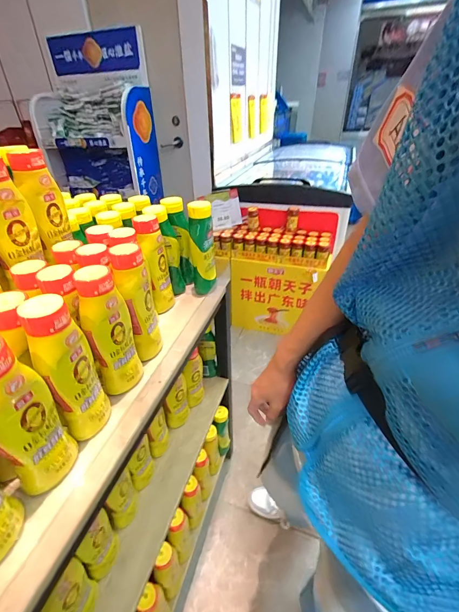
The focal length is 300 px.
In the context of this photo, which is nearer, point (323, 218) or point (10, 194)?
point (10, 194)

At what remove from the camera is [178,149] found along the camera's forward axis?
186.9 cm

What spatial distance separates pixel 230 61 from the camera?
5.930 feet

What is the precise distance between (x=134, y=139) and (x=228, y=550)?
1877 millimetres

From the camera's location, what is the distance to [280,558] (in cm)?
99.9

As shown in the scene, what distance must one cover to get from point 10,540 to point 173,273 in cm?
55.7

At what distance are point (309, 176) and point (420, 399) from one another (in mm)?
2730

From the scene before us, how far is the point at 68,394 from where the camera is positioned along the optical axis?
0.394m

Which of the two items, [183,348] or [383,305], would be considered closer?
[383,305]

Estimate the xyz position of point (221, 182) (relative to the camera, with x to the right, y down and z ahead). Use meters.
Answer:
(-0.056, -0.778, 1.947)

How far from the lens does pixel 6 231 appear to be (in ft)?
1.461

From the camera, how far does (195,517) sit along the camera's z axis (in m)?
0.948

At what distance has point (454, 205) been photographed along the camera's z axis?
219 mm

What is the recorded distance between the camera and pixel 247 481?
46.91 inches

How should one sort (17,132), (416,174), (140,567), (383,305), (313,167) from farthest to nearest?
(313,167) → (17,132) → (140,567) → (383,305) → (416,174)

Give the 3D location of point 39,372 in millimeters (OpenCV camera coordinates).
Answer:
(-234, 81, 358)

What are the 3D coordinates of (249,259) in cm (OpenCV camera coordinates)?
(11.0, -26.3, 173.7)

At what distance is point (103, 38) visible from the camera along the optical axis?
148.7 cm

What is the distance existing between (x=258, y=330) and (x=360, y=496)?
166.2 cm

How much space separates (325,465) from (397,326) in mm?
200

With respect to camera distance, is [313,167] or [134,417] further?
[313,167]

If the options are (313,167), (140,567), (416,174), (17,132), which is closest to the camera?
(416,174)

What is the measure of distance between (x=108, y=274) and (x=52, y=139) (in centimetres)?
170.8
